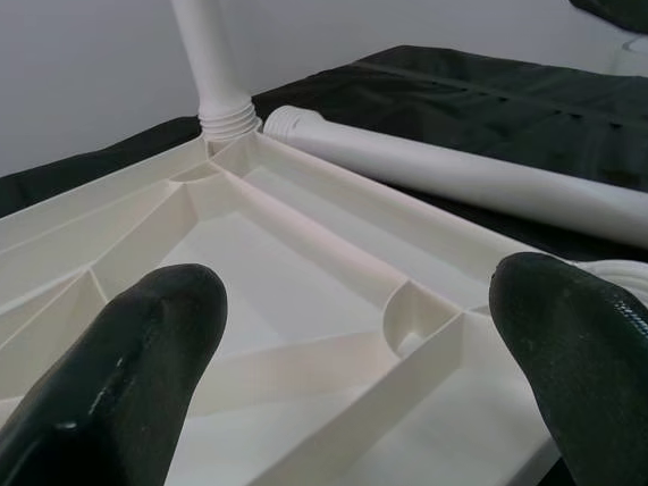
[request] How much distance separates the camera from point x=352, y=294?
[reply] Somewhere near 24.5 centimeters.
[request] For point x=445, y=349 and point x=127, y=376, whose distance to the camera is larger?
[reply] That would be point x=445, y=349.
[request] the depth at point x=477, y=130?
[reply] Point x=477, y=130 sits about 47.3 centimeters away.
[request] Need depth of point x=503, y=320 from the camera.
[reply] It's about 9.9 centimeters away.
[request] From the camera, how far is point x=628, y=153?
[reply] About 38.2 centimeters from the camera.
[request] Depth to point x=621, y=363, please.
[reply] Maybe 6.5 centimeters.
